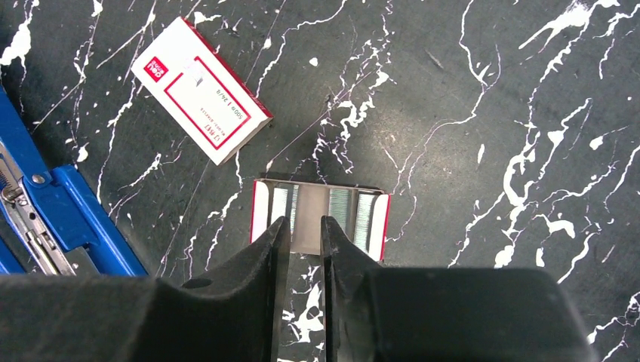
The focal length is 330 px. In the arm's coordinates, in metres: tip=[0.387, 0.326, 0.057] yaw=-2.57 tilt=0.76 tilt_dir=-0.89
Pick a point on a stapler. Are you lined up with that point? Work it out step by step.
Stapler: at (59, 220)
Where the gripper would land if lowered vertically: (311, 209)
Offset right in the image ≈ -0.134 m
Offset up in the image ≈ -0.004 m
Image right, in the arm's axes = (cos(yaw), sin(yaw)) = (cos(-2.57), sin(-2.57)) = (-0.841, -0.541)
Image up, in the arm's axes = (-sin(yaw), cos(yaw)) = (0.541, -0.841)
Move = offset right × image right + offset up × image up = -0.134 × (-0.841, -0.541) + (-0.004) × (0.541, -0.841) = (0.111, 0.076) m
New position = tip + move = (0.387, 0.326) + (0.111, 0.076) = (0.498, 0.402) m
Length of the move = √(0.111² + 0.076²) = 0.135 m
Lined up (within 0.02 m)? 0.135 ≥ 0.02, so no
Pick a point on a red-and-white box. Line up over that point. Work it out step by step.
Red-and-white box: at (180, 69)
Where the gripper would land if lowered vertically: (311, 209)
Offset right in the image ≈ -0.067 m
Offset up in the image ≈ 0.075 m
Image right, in the arm's axes = (cos(yaw), sin(yaw)) = (cos(-2.57), sin(-2.57)) = (-0.841, -0.541)
Image up, in the arm's axes = (-sin(yaw), cos(yaw)) = (0.541, -0.841)
Move = offset right × image right + offset up × image up = -0.067 × (-0.841, -0.541) + 0.075 × (0.541, -0.841) = (0.097, -0.027) m
New position = tip + move = (0.387, 0.326) + (0.097, -0.027) = (0.484, 0.299) m
Length of the move = √(0.097² + (-0.027)²) = 0.101 m
Lined up to begin with (within 0.02 m)? 0.101 ≥ 0.02, so no
